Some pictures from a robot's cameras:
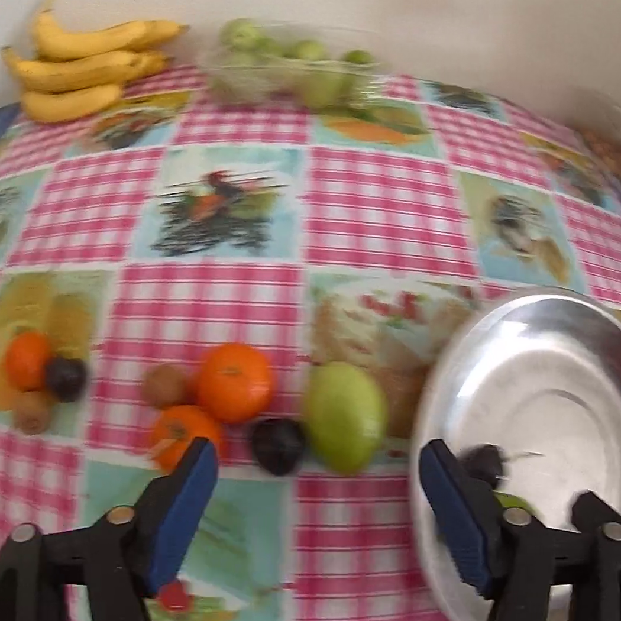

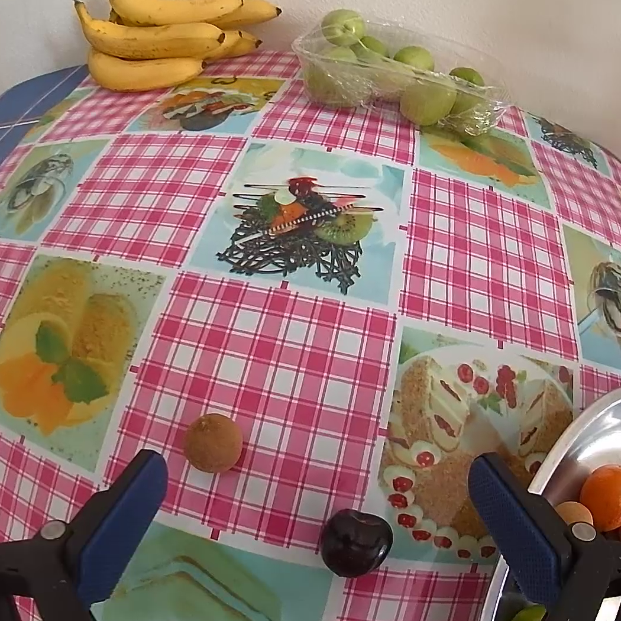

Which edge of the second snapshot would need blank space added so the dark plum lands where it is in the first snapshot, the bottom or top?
bottom
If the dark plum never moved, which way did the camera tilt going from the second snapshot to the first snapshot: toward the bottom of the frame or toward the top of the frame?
toward the bottom of the frame
